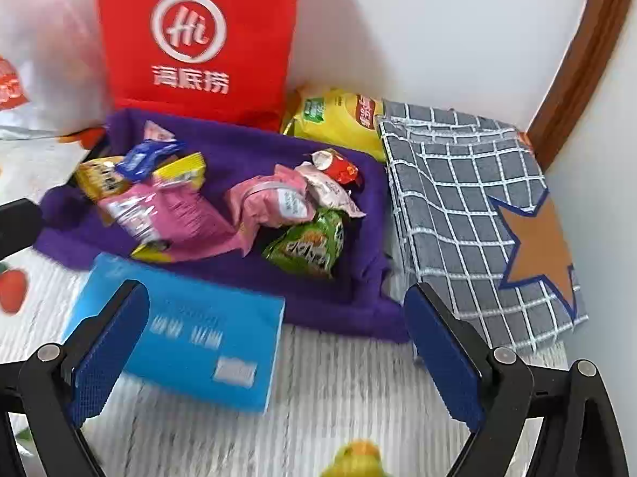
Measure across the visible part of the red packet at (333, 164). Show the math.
Real size ~ 5.6 cm
Edge pixels: (317, 152), (359, 184)
Size in the image = sqrt((359 - 317)**2 + (184 - 152)**2) = 53 px
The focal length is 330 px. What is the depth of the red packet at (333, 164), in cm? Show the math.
Depth = focal length * real size / size in the image = 330 * 5.6 / 53 = 34.9 cm
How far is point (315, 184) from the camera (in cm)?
32.7
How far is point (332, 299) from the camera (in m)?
0.291
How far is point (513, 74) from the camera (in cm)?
41.8
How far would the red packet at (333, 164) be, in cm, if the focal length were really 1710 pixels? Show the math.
Depth = focal length * real size / size in the image = 1710 * 5.6 / 53 = 180.7 cm
